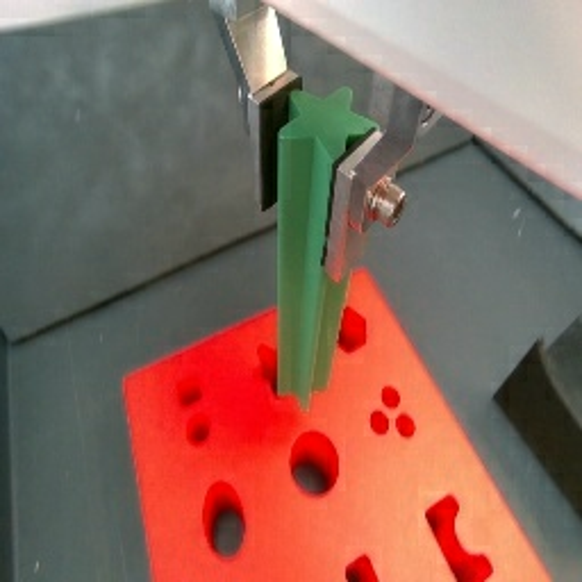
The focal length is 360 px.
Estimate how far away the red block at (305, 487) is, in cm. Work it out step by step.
True span ≈ 23.1 cm
Edges: (150, 553), (458, 424)
Span in the image = √((458 - 150)² + (553 - 424)²) = 334 px
Distance from the camera = focal length · true span / span in the image = 360 · 23.1 / 334 = 24.9 cm
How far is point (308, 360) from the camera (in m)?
0.186
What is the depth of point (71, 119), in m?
0.348
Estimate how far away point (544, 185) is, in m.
0.494
